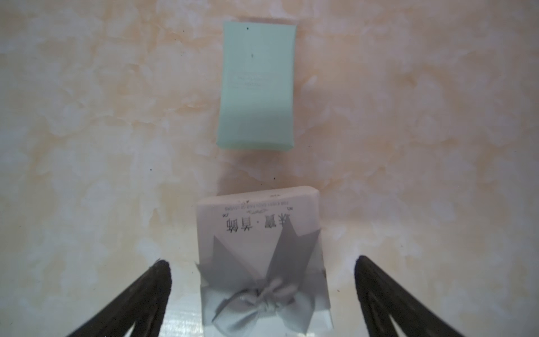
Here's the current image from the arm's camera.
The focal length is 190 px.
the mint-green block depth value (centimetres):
12.3
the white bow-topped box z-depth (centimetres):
10.8
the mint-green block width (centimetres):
4.7
